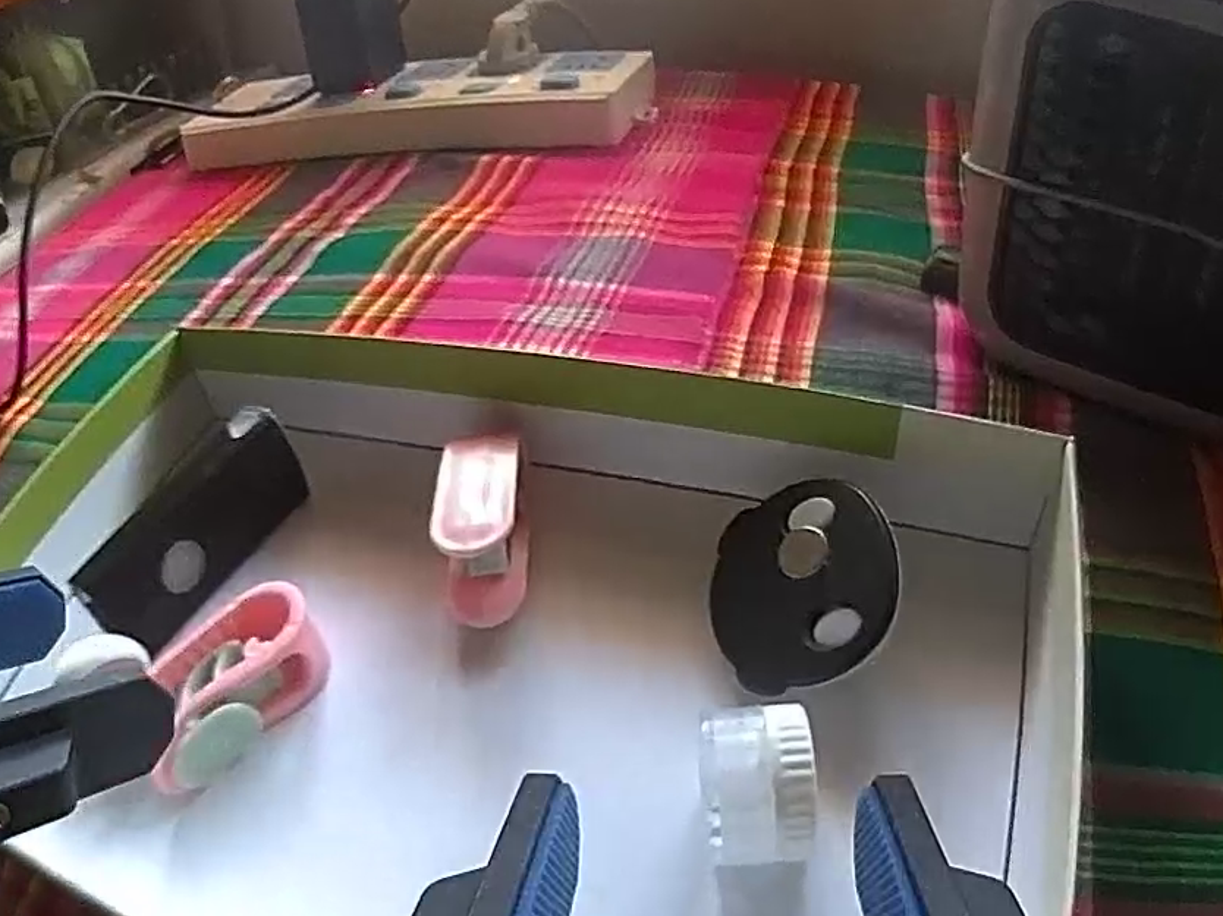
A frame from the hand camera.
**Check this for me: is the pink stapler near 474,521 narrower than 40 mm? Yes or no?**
Yes

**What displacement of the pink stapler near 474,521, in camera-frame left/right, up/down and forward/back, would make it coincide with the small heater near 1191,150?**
163 mm right, 90 mm up and 5 mm back

